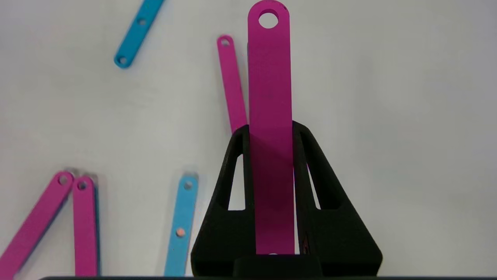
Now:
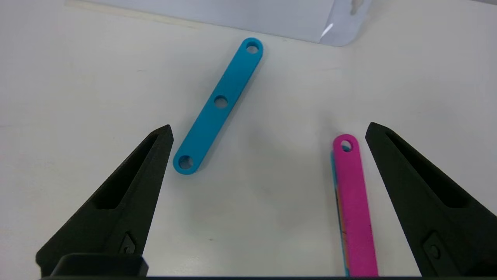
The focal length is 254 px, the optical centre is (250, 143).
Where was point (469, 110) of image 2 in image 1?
[327, 18]
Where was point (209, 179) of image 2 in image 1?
[139, 71]
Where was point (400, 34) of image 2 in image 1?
out of view
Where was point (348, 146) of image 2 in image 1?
[227, 43]
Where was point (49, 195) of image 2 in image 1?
[40, 85]
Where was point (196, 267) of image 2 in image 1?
[134, 122]
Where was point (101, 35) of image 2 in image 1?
out of view
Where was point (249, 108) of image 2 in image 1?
[163, 25]
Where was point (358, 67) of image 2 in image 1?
out of view
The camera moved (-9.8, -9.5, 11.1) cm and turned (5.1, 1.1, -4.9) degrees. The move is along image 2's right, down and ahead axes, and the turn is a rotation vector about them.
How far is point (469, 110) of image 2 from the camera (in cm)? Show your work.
Match in image 1: (327, 18)
Lens distortion: small
Without the rotation = (327, 18) rotated by (-5.1, -1.1, 4.9) degrees = (328, 52)
Disparity in x = 328 - 469 = -141 px
Pixels from centre = 328 - 250 = 78 px
Depth = (focal length * move right - pixels from centre * move ahead) / disparity = (254 * (-9.8) - 78 * 11.1) / (-141) = (-2489.2 - 865.8) / (-141) = -3355 / (-141) = 23.8 cm
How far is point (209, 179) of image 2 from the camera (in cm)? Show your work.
Match in image 1: (139, 71)
Lens distortion: small
Without the rotation = (139, 71) rotated by (-5.1, -1.1, 4.9) degrees = (141, 85)
Disparity in y = 85 - 179 = -94 px
Pixels from centre = 85 - 143 = -58 px
Depth = (focal length * move down - pixels from centre * move ahead) / disparity = (254 * (-9.5) - (-58) * 11.1) / (-94) = (-2413 - (-643.8)) / (-94) = -1769.2 / (-94) = 18.8 cm
